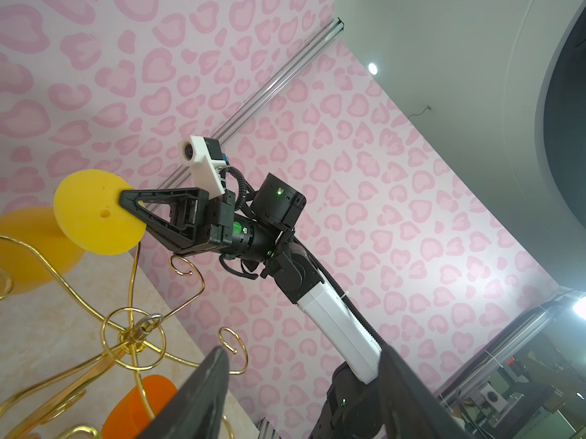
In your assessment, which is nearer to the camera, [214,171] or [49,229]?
[49,229]

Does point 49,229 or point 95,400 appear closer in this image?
point 49,229

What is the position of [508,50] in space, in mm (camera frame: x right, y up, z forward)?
(1300, 954, 1440)

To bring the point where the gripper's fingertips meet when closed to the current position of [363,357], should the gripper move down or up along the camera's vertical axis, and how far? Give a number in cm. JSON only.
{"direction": "down", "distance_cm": 14.5}

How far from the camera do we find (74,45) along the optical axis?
1.274 feet

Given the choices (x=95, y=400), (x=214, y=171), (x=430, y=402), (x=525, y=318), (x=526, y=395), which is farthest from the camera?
(x=525, y=318)

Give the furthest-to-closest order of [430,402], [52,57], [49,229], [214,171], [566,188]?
[566,188] > [52,57] > [214,171] > [49,229] > [430,402]

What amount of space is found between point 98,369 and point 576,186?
2.842 m

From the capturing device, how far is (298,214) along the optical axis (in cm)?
36.5

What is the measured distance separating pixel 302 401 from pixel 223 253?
0.675 meters

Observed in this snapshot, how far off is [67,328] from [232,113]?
63.9 cm

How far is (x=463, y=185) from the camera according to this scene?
2.484 ft

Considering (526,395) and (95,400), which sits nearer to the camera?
(95,400)

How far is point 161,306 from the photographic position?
2.428 feet

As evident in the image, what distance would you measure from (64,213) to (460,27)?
7.247 ft

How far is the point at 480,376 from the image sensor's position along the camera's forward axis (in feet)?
2.267

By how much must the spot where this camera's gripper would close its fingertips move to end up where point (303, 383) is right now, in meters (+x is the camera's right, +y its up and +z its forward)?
(0.032, -0.438, 0.686)

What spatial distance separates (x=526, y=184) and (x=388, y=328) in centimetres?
213.7

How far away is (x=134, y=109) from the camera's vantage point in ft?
1.776

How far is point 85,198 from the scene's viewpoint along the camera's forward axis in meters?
0.222

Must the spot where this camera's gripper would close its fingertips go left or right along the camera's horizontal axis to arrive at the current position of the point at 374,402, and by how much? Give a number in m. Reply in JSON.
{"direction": "right", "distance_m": 0.119}

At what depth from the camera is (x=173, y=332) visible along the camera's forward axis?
2.339 feet

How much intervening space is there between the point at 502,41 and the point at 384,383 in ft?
6.925

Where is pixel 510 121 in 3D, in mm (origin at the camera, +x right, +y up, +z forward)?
(1582, 664, 1730)

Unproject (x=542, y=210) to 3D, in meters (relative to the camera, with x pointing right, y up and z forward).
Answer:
(2.142, 0.071, 2.031)

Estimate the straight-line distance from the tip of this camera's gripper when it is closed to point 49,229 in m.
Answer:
0.287

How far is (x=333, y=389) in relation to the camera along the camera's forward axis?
0.432m
